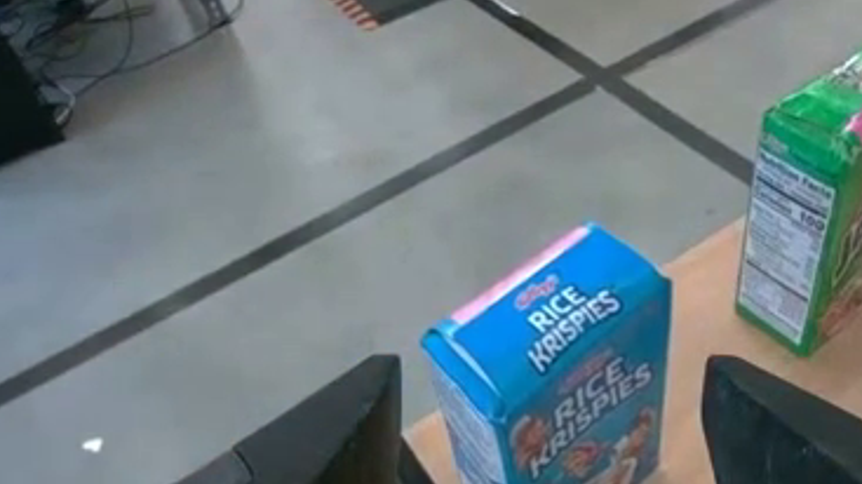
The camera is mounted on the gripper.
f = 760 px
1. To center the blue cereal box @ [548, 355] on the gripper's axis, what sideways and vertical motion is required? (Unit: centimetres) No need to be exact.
Right 1 cm and down 5 cm.
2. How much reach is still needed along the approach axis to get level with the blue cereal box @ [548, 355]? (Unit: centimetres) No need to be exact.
Approximately 10 cm.
